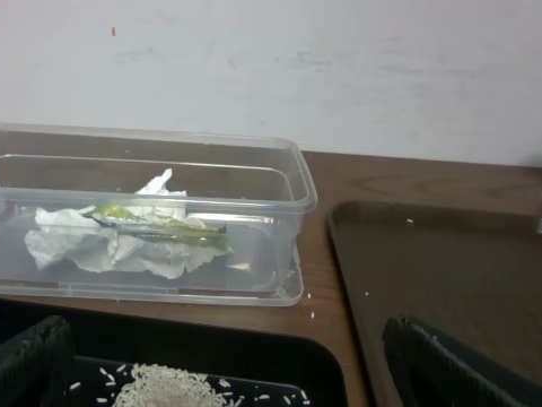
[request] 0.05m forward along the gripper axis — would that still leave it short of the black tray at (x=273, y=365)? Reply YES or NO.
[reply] YES.
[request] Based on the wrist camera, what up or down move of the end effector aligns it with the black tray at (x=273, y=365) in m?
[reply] Down 0.137m.
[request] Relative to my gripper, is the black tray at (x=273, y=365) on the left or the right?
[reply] Right.
